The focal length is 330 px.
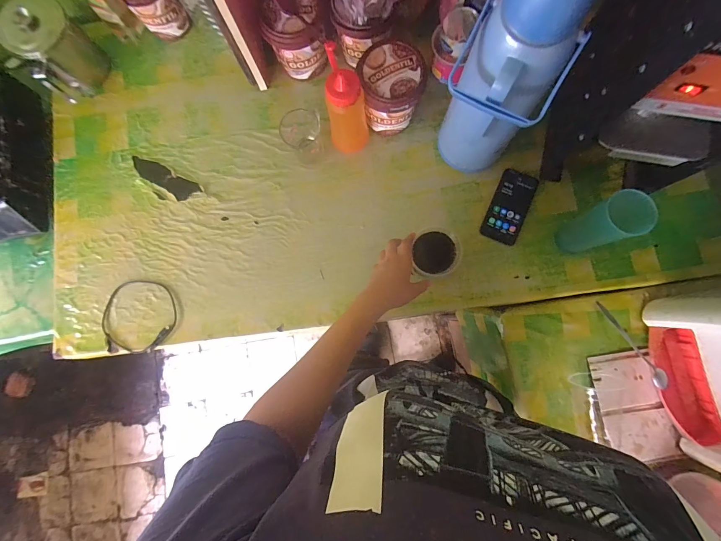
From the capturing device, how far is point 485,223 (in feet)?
2.231

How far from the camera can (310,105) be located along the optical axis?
29.22 inches

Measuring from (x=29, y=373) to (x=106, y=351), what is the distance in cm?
129.7

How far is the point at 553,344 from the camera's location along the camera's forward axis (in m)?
0.667

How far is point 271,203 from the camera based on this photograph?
71.6 cm

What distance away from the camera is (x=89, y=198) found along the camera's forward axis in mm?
741

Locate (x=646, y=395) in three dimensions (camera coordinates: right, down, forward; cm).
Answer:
(55.5, 24.3, 63.6)

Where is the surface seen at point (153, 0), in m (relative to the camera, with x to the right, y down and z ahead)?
(-0.426, -0.556, 0.676)

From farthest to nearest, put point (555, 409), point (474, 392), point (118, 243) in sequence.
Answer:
point (118, 243)
point (555, 409)
point (474, 392)

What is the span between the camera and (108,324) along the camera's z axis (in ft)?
2.288

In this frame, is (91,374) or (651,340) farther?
(91,374)

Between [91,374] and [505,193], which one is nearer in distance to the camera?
[505,193]

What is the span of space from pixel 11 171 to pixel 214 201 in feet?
1.537

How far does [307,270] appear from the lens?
2.262 ft

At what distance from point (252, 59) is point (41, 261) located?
0.723 metres

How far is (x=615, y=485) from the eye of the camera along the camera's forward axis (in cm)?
20.3

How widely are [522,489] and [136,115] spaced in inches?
38.05

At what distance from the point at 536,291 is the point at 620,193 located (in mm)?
224

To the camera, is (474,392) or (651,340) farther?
(651,340)

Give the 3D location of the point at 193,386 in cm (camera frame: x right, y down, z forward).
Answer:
(-72.9, 50.3, 142.6)

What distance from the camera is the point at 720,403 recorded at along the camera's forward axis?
575 mm

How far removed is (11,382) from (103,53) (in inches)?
62.12

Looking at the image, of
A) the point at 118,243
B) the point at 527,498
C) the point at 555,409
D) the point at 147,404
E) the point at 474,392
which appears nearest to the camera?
the point at 527,498
